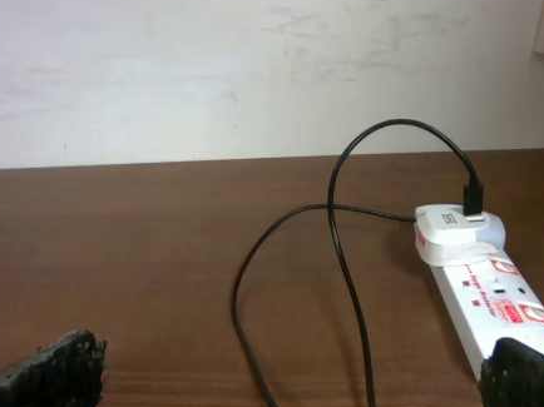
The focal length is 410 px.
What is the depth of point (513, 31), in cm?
54.3
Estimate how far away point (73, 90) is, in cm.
57.6
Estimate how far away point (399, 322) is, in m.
0.33
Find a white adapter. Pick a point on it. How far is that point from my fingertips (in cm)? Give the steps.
Where the fingertips would meet: at (296, 355), depth ≈ 9.5 cm
White adapter: at (496, 311), depth ≈ 29.7 cm
Forward = object depth − fingertip depth = 29.7 − 9.5 = 20.2 cm
Right of the fingertips ≈ 14.7 cm
Down from the fingertips ≈ 4.3 cm
Straight-line distance = √(forward² + right² + down²) = √(20.2² + 14.7² + 4.3²) = 25.3 cm
